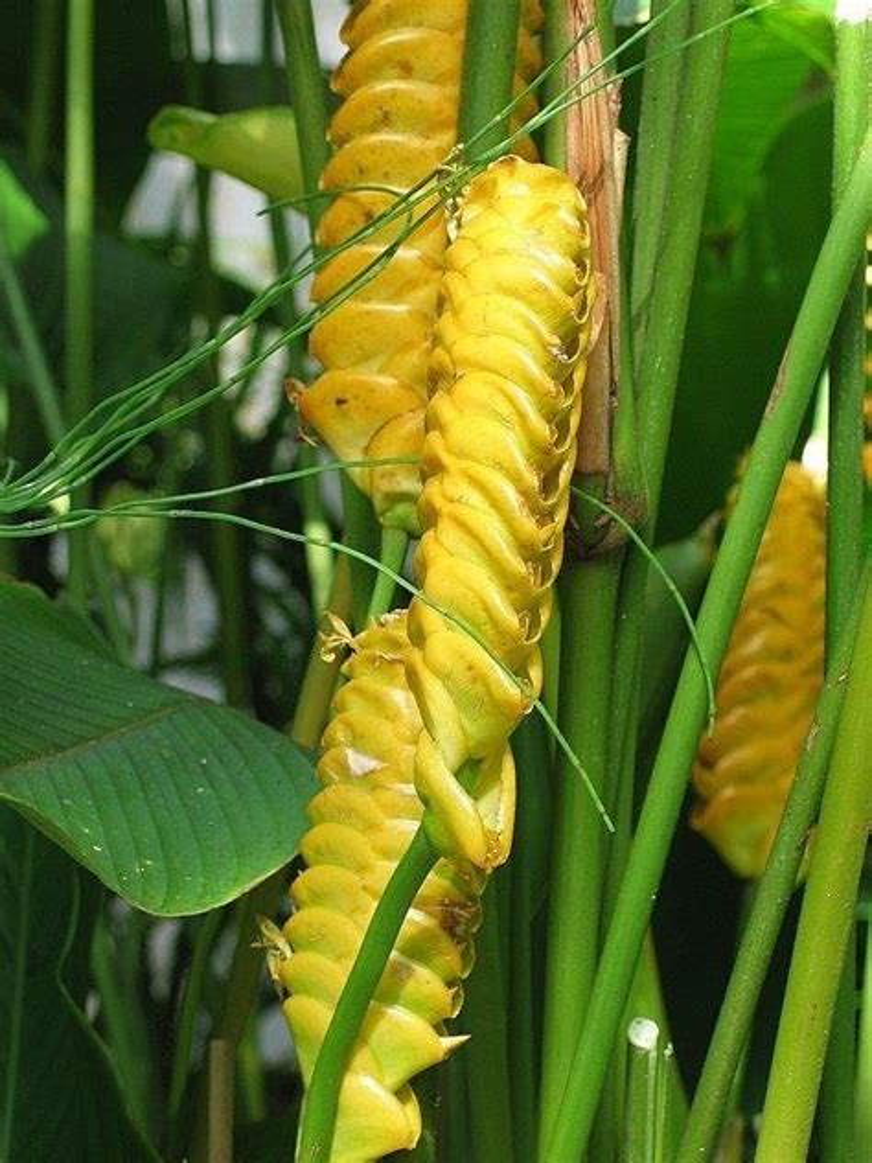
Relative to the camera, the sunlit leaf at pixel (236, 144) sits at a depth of 0.999 m.
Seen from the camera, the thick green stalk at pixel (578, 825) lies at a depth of 0.767 m.
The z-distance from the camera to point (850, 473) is 0.786 m.
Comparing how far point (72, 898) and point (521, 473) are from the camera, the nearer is point (521, 473).
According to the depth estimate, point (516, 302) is 0.688 m from the camera.
